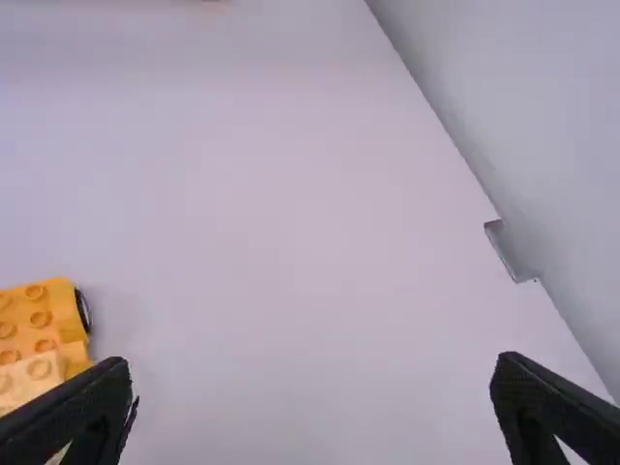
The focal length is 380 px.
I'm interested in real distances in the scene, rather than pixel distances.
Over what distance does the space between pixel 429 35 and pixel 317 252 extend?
333 millimetres

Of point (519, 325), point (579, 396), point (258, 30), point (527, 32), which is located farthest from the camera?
point (258, 30)

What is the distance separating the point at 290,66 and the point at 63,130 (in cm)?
22.6

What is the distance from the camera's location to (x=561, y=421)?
0.228 ft

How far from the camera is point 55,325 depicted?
20.4cm

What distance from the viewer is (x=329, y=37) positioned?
1.480 ft

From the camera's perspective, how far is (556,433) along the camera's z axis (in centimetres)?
7.1

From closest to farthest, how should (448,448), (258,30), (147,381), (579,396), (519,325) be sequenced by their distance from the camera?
(579,396) → (147,381) → (448,448) → (519,325) → (258,30)

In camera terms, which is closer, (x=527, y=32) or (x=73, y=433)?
(x=73, y=433)

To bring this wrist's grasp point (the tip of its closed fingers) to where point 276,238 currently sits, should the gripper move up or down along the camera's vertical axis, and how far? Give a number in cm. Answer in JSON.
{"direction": "up", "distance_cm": 3.3}

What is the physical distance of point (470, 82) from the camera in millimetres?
421

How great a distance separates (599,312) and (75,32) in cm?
53.4

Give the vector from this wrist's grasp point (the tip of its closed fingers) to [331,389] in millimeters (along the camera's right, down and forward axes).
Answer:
(13, 68, 160)

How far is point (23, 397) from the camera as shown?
17.4 centimetres

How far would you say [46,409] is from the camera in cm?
6.7

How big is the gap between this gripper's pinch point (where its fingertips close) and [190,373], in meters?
0.17

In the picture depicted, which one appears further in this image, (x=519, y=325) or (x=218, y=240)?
(x=519, y=325)

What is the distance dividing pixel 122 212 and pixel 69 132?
0.273ft

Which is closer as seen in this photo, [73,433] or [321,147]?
[73,433]

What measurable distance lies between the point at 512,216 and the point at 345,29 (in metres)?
0.30

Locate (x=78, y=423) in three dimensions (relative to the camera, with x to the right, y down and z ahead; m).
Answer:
(-0.046, 0.037, 0.074)

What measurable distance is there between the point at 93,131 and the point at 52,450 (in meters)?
0.29

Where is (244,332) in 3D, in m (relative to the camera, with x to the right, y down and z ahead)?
(-0.045, 0.065, 0.257)

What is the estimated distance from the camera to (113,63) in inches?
13.17

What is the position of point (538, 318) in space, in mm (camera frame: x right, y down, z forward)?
(204, 73, 339)

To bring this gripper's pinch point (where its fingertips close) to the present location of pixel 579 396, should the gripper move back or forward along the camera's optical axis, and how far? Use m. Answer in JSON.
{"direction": "back", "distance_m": 0.027}

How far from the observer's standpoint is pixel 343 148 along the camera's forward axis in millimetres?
368
